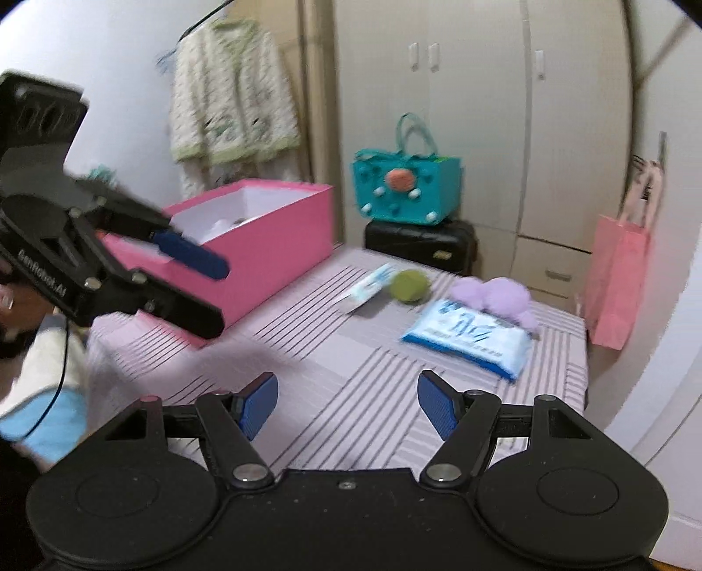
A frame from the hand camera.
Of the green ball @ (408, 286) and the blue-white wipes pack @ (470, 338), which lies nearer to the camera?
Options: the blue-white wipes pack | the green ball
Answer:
the blue-white wipes pack
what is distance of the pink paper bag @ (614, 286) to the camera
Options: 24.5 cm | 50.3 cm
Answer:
50.3 cm
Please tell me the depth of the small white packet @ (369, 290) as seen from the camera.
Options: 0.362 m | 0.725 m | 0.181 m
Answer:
0.362 m
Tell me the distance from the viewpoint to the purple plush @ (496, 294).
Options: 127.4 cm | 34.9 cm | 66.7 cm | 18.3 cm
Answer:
34.9 cm
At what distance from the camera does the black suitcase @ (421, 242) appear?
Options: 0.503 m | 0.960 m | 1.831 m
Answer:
0.960 m
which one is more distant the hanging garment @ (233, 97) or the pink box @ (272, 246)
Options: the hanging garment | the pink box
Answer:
the hanging garment
